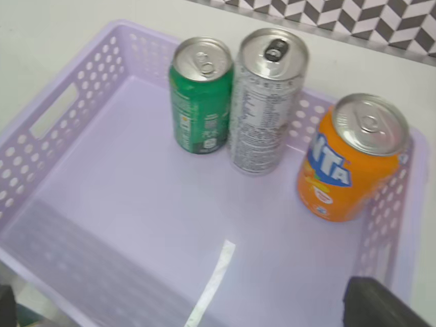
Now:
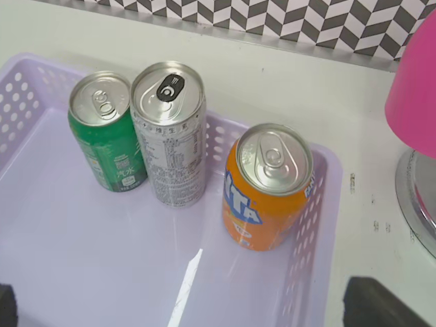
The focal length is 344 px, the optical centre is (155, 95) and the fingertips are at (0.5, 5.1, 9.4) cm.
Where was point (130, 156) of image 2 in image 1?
[219, 117]
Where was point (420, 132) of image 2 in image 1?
out of view
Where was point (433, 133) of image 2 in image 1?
out of view
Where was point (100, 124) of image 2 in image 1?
[202, 80]
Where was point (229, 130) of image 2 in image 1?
[313, 103]
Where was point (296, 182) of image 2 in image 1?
[392, 146]
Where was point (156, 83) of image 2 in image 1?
[263, 45]
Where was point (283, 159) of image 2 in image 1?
[378, 125]
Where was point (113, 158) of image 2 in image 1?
[203, 116]
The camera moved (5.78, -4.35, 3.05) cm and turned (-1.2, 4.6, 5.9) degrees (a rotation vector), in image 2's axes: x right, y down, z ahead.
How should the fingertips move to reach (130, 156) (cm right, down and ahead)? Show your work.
In image 1: (219, 117)
Lens distortion: small
Corrected for the turn = (219, 117) rotated by (1.2, -4.6, -5.9) degrees = (192, 104)
Parallax in x = 192 - 130 = 62 px
Pixels from centre = 192 - 155 = 37 px
Depth = (focal length · move right - pixels from centre · move ahead) / parallax = (344 · 5.78 - 37 · 3.05) / 62 = (1988.32 - 112.85) / 62 = 1875.47 / 62 = 30.2 cm
Right of the camera ≈ -2.1 cm
Down from the camera ≈ 5.0 cm
From the fingertips = (right, down, depth) - fingertips = (-2.1, 5.0, 30.2) - (0.5, 5.1, 9.4) = (-2.6, -0.1, 20.8) cm
Would the fingertips close on that exact spot? no
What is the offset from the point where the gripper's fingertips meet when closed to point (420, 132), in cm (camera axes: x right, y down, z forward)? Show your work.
In image 1: out of view, so can't triangulate
Depth ≈ 23.8 cm
Right of the camera ≈ 18.3 cm
Down from the camera ≈ 2.3 cm
From the fingertips = (right, down, depth) - fingertips = (18.3, 2.3, 23.8) - (0.5, 5.1, 9.4) = (17.8, -2.8, 14.4) cm
Would the fingertips close on that exact spot? no
